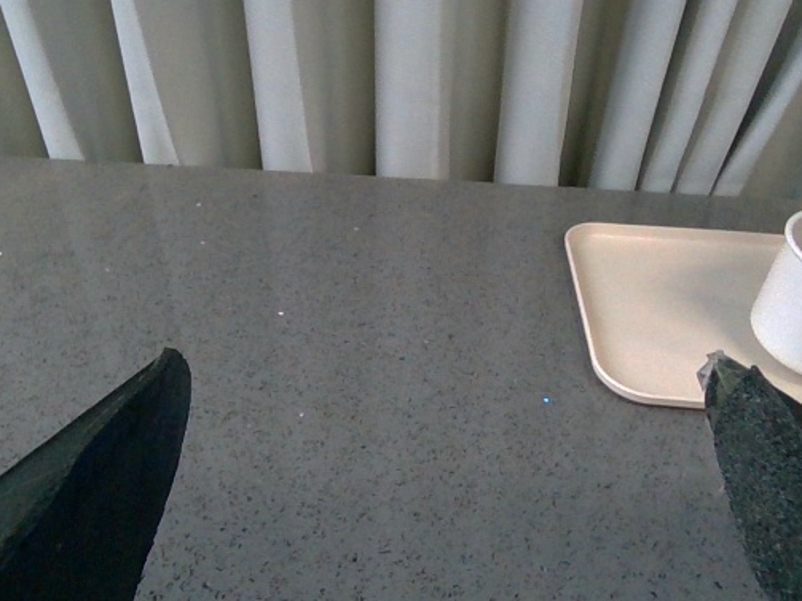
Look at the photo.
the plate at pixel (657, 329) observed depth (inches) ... 19.1
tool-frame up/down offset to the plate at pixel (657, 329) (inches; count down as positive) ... 9.1
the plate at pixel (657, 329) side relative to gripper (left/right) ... right
